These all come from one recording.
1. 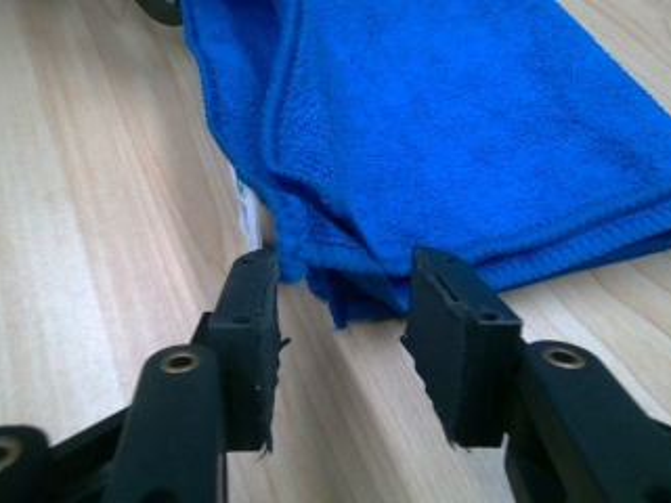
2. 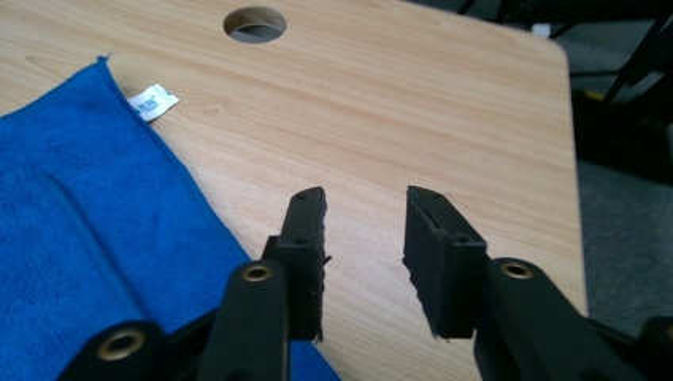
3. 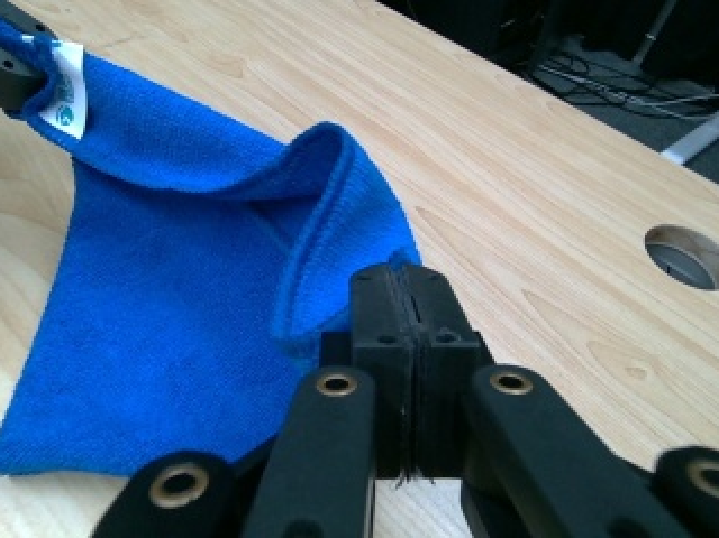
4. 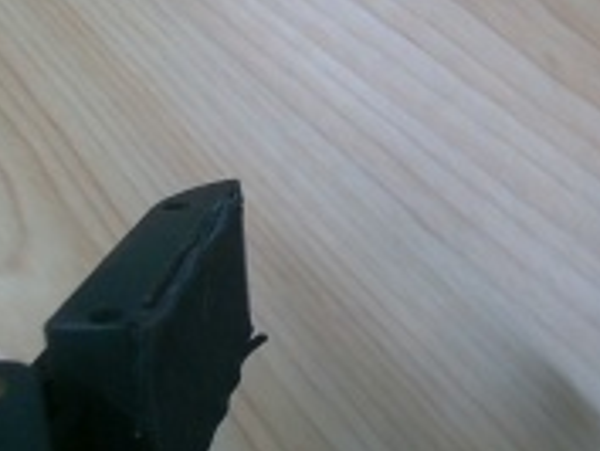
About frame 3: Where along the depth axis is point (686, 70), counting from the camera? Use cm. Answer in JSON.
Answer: {"value_cm": 176.7}
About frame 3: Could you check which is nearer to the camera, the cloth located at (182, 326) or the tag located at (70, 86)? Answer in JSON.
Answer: {"value": "tag"}
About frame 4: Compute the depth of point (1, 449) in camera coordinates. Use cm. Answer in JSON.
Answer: {"value_cm": 6.0}
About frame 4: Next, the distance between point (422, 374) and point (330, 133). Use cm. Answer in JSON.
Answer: {"value_cm": 4.9}
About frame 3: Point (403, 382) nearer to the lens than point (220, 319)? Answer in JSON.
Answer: {"value": true}
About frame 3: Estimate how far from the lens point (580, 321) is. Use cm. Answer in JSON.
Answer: {"value_cm": 24.1}
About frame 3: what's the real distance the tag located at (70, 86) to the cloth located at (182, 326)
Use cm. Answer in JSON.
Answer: {"value_cm": 10.3}
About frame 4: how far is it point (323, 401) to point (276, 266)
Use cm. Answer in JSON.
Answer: {"value_cm": 2.5}
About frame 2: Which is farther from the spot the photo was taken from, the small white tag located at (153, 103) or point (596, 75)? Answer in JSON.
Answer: {"value": "point (596, 75)"}
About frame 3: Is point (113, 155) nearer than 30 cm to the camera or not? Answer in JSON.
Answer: {"value": true}
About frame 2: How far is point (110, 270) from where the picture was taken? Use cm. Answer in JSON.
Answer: {"value_cm": 16.7}
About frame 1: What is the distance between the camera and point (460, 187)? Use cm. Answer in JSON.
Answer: {"value_cm": 15.3}
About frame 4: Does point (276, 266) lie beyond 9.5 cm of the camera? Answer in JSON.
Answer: {"value": true}
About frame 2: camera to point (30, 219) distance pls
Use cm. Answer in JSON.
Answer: {"value_cm": 17.7}
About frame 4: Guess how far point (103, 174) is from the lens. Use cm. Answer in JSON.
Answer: {"value_cm": 14.3}
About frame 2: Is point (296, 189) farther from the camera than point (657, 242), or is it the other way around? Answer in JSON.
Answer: {"value": "point (657, 242)"}
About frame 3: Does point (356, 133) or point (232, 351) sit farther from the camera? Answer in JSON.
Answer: {"value": "point (356, 133)"}
